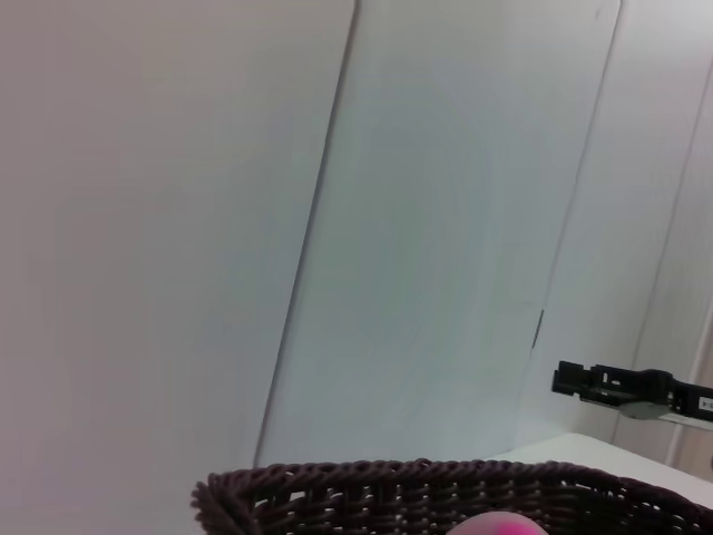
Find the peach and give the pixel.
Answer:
(506,525)

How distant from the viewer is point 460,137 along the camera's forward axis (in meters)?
0.574

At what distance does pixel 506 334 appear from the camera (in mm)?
721

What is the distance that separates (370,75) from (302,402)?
241mm

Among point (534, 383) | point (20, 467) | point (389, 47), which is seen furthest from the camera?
point (534, 383)

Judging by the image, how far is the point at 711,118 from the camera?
3.503 ft

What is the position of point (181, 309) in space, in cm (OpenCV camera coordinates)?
(-9.9, 2.3, 40.1)

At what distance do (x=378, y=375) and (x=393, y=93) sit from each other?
0.227 metres

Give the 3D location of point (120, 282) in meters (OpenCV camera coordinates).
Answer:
(-0.123, 0.007, 0.367)

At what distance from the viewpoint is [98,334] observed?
0.365 metres

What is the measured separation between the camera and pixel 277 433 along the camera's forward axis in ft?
1.603

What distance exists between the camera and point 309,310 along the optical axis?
19.01 inches

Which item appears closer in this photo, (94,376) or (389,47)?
(94,376)

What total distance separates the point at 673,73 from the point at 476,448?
56.3cm

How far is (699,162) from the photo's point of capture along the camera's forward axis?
3.510 ft

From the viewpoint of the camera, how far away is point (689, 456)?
1167 millimetres

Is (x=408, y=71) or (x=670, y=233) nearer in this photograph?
(x=408, y=71)
